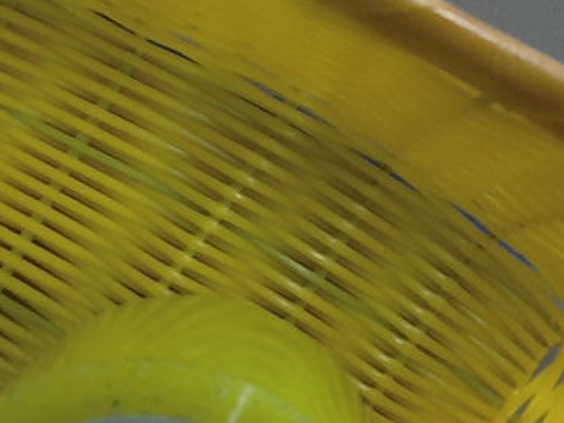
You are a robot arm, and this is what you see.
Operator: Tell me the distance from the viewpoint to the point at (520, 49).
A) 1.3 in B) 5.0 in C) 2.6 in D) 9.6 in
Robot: B) 5.0 in
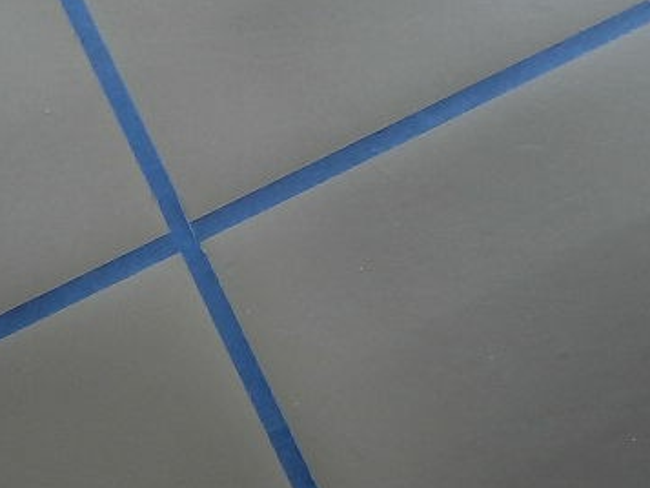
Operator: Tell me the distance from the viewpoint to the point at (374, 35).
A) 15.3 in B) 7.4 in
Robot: A) 15.3 in
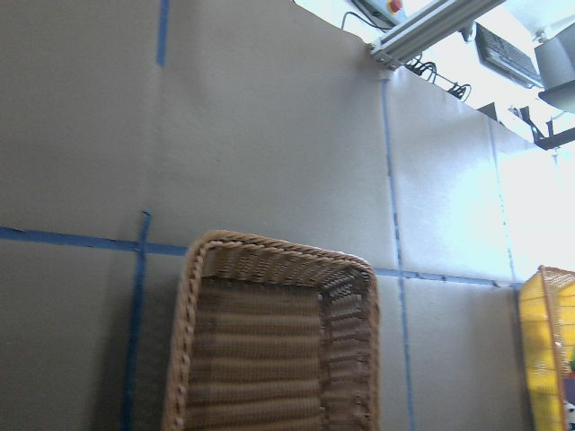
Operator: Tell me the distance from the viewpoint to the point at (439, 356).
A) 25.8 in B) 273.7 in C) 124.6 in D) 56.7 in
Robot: A) 25.8 in
